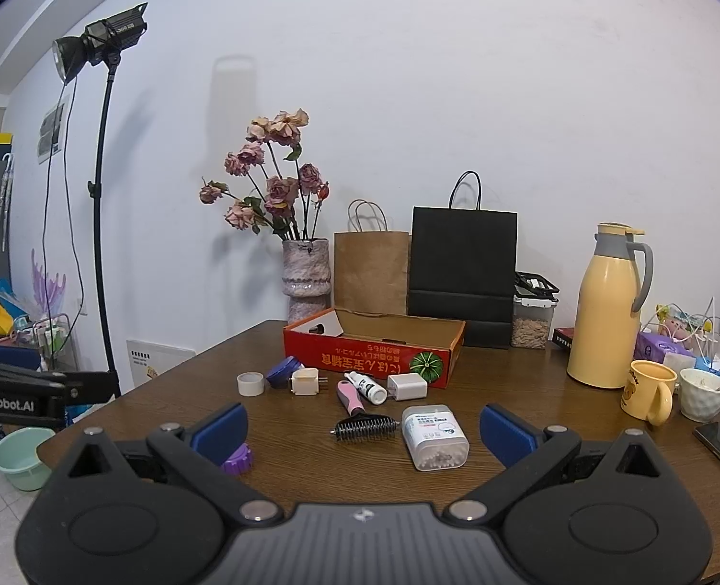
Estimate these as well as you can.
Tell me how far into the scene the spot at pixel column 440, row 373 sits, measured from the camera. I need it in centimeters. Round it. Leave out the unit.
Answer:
57
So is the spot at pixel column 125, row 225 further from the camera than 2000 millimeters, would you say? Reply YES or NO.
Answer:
NO
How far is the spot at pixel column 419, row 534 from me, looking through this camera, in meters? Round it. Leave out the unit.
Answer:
0.05
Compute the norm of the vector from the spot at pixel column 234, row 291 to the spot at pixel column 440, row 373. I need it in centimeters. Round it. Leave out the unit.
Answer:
76
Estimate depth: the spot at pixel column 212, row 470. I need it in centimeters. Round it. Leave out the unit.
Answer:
6
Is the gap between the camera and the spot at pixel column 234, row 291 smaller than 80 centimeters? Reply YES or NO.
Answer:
NO
